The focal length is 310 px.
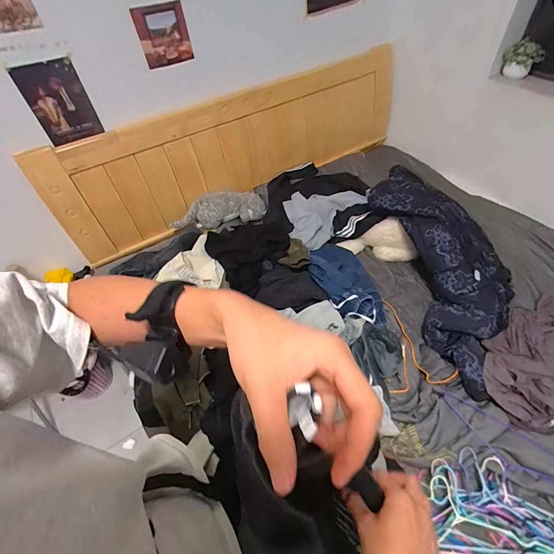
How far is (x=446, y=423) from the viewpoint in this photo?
881 millimetres

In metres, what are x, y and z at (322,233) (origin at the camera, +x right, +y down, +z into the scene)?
(0.205, -0.196, 1.373)

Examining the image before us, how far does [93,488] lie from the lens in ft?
0.998

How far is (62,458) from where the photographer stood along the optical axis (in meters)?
0.306

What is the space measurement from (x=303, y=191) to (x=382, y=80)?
0.743 meters

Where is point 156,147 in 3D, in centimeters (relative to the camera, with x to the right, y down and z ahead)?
(-50.9, -55.4, 132.2)

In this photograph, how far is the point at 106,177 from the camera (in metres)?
1.294

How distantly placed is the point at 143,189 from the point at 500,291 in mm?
1489

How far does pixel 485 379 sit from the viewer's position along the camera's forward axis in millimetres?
902

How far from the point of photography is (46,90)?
1.057 meters

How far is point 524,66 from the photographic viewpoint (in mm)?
1221

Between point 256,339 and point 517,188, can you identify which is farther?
point 517,188

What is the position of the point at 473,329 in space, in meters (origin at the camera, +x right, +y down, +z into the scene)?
(0.662, 0.173, 1.027)

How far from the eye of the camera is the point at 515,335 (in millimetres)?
1036

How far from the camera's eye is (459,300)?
3.502 feet

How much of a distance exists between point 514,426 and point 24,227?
1.797 meters

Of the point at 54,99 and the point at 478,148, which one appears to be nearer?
the point at 54,99

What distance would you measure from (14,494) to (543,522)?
1.066 meters

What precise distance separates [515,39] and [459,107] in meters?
0.415

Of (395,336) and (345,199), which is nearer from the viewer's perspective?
(395,336)

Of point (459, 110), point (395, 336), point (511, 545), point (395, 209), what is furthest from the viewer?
point (459, 110)

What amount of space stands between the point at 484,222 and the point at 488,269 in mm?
622

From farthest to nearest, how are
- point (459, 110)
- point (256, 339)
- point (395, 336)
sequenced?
point (459, 110) > point (395, 336) > point (256, 339)
